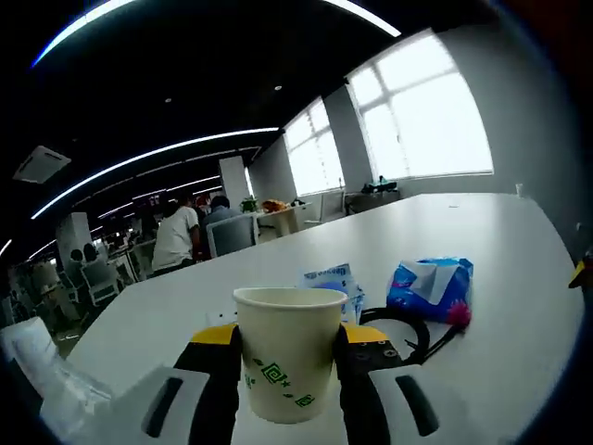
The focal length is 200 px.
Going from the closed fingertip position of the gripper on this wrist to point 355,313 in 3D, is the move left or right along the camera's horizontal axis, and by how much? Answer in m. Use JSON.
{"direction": "right", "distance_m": 0.088}

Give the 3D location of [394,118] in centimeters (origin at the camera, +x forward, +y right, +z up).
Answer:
(223.8, 148.1, 172.6)

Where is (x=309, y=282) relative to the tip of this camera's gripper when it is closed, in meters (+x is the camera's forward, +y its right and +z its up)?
(0.276, 0.034, -0.048)

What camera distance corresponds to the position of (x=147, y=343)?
0.271m

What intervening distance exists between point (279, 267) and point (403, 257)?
14.11 inches

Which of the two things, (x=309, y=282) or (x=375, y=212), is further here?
(x=375, y=212)

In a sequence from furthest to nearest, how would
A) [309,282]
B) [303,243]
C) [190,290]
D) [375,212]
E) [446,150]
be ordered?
[446,150]
[375,212]
[303,243]
[190,290]
[309,282]

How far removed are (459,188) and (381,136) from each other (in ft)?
5.060

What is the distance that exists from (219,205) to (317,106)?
3.335 meters

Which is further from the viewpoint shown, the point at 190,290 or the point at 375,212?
the point at 375,212

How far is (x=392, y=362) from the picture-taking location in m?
0.062

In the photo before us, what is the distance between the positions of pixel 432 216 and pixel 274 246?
759mm

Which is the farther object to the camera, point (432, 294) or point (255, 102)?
point (255, 102)

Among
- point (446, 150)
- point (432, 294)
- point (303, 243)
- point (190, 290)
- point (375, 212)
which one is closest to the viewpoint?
point (432, 294)

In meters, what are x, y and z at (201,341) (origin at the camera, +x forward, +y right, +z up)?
(0.080, -0.047, -0.054)

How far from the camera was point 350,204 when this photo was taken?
294.3 cm

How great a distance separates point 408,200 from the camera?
4.471 feet

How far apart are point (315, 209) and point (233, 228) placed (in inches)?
101.42

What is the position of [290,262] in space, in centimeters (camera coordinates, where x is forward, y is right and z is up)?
(61.3, -1.2, -8.8)

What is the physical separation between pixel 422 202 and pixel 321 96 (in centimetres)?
368.4

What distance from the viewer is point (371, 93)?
240.3 centimetres

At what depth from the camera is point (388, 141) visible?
252.7 centimetres

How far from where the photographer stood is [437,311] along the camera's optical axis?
0.197 meters

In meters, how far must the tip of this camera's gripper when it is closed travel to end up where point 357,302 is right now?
0.191

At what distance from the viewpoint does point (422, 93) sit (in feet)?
5.293

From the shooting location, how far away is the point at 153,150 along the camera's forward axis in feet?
11.591

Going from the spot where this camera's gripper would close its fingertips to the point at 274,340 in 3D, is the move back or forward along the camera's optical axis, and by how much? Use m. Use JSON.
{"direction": "back", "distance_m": 0.039}
